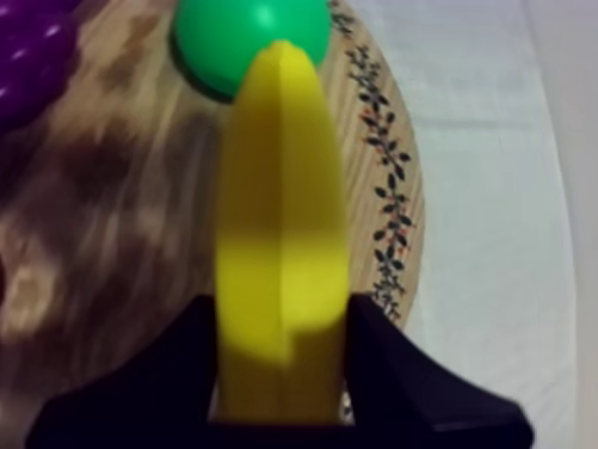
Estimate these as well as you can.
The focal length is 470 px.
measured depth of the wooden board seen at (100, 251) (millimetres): 173
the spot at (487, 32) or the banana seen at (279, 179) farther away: spot at (487, 32)
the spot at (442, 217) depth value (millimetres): 270
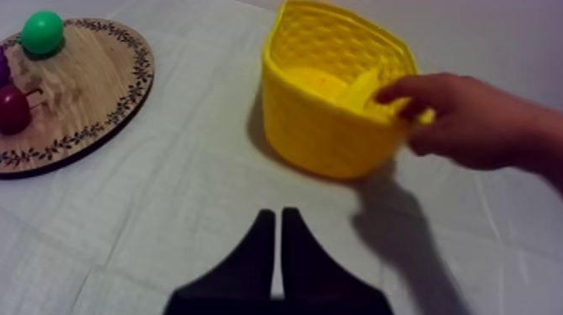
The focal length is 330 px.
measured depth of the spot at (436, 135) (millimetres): 215
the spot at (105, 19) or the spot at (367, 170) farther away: spot at (105, 19)
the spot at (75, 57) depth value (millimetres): 373
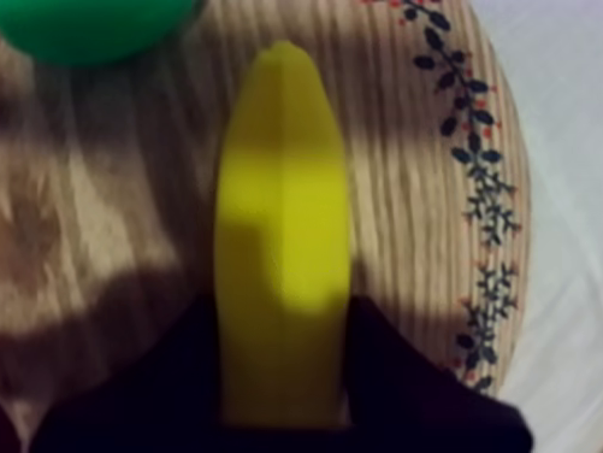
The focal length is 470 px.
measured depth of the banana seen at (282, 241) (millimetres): 114
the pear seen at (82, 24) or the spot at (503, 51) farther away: spot at (503, 51)
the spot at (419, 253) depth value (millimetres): 144
